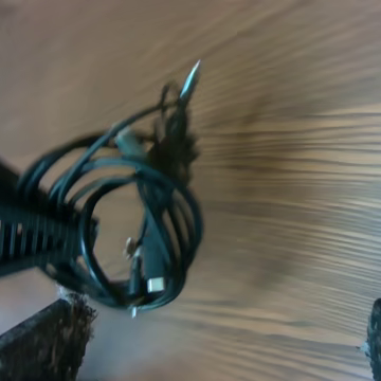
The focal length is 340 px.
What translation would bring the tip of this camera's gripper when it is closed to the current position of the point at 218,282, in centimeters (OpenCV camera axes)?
(1.6, 5.4, 23.6)

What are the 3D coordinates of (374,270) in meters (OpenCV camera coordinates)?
(0.125, 0.055, 0.220)

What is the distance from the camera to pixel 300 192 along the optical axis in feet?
0.88

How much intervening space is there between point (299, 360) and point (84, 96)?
49.4 cm

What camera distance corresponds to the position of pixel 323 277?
249mm

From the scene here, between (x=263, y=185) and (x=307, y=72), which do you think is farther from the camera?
(x=263, y=185)

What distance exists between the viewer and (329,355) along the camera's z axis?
0.24 meters

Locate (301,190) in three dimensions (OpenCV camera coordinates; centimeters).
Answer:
(8.9, 0.0, 26.7)

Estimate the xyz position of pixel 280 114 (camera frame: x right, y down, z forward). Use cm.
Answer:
(7.7, -6.4, 28.5)

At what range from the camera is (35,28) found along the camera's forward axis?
0.78m

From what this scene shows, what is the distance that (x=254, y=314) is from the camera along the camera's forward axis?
0.30 meters

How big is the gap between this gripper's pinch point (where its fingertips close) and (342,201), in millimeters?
178

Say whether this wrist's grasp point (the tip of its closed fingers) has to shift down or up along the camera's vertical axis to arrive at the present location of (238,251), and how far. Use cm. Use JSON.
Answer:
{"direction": "down", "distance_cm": 2.1}

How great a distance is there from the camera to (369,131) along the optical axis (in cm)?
22.8

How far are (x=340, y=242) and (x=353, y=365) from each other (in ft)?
0.28

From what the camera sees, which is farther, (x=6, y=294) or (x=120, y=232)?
(x=6, y=294)

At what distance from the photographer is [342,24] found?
0.25m

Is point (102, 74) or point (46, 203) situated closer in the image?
point (46, 203)

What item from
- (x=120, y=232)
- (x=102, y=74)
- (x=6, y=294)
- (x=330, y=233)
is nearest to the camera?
(x=330, y=233)

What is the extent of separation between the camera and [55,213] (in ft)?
0.64

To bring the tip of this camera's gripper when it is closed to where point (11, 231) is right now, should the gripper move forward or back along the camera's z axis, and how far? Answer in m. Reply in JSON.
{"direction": "forward", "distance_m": 0.096}

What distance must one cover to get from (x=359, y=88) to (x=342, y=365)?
201mm

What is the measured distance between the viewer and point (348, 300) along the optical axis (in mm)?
233

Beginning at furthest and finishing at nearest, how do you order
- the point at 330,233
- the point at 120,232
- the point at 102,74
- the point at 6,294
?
the point at 6,294, the point at 102,74, the point at 120,232, the point at 330,233

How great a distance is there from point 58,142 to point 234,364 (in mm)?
497

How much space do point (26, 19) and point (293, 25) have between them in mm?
757

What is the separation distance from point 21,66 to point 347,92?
805mm
